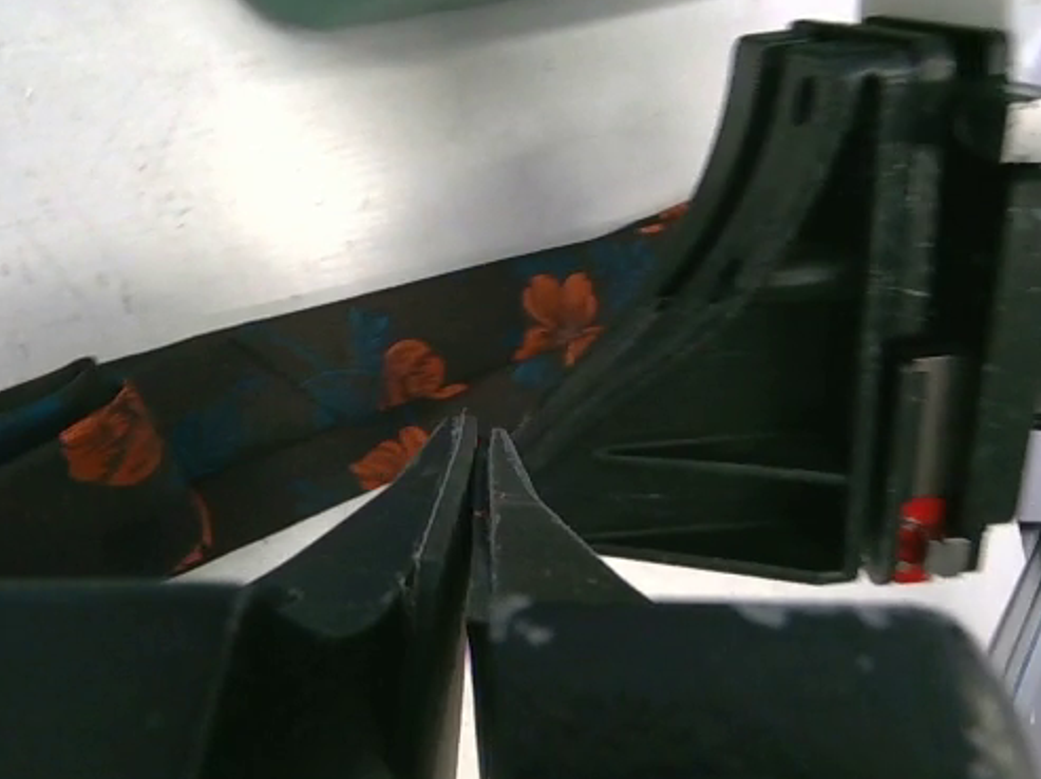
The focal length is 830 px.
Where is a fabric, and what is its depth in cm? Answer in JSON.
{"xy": [142, 465], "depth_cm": 15.7}
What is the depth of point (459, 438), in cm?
13.3
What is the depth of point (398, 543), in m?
0.089
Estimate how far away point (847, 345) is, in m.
0.150
